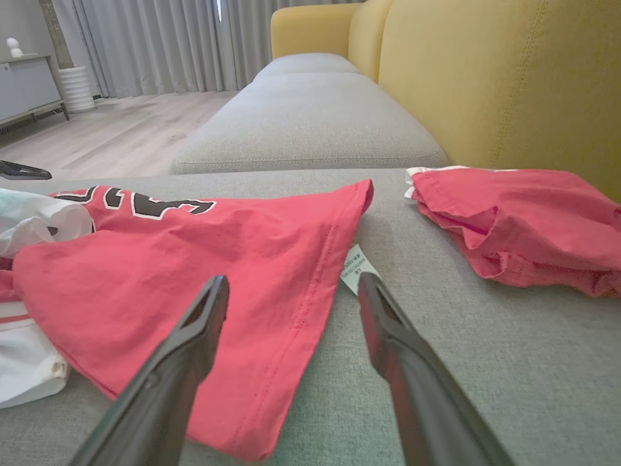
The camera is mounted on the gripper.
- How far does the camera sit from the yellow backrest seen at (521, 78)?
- 19.7 inches
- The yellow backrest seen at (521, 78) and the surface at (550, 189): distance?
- 13.0 inches
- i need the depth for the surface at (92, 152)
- 70.0 inches
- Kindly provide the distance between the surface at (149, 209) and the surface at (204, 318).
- 7.1 inches
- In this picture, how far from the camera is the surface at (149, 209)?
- 9.2 inches
